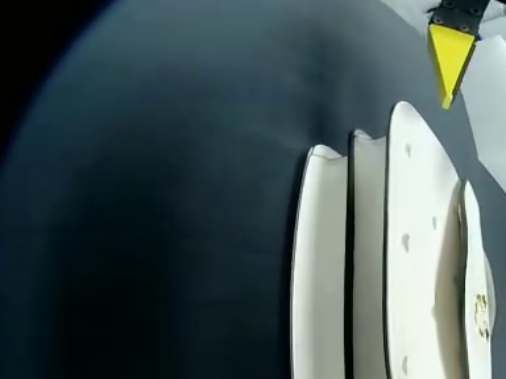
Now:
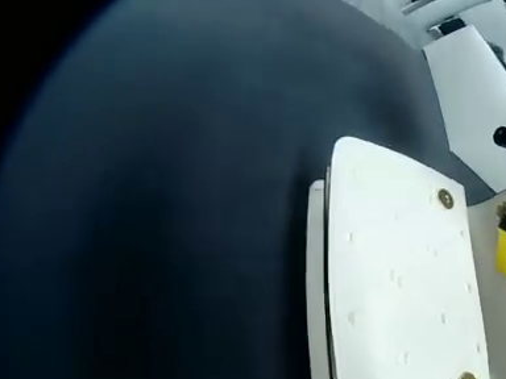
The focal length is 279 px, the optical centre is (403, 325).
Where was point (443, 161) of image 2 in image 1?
[470, 168]
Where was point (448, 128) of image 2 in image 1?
[474, 135]
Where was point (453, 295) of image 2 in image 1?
moved
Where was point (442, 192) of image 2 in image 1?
moved
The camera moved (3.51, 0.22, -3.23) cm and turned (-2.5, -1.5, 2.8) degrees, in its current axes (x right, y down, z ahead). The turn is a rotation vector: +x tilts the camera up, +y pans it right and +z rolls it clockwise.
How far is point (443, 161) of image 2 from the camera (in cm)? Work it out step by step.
In image 1: (470, 168)
Lens distortion: too large to triangulate
Depth by eye ≈ 38.0 cm
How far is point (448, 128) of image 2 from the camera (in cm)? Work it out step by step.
In image 1: (474, 135)
Lens distortion: too large to triangulate
Depth by eye ≈ 40.1 cm
